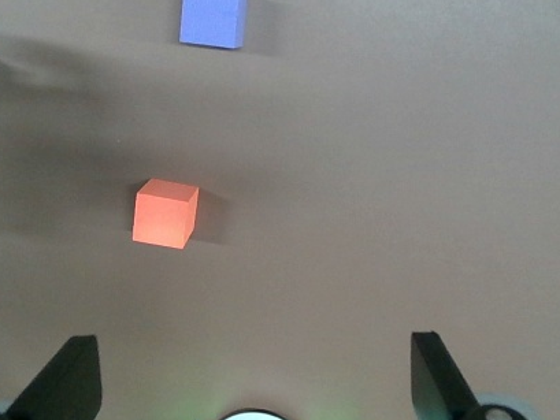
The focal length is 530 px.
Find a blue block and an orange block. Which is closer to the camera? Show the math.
Blue block: pixel (212, 11), depth ≈ 55.4 cm
Orange block: pixel (164, 203), depth ≈ 61.8 cm
Depths: 55.4 < 61.8
Closer to the camera: blue block
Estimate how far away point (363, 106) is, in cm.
63.0
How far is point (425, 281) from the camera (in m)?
0.682
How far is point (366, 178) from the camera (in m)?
0.653
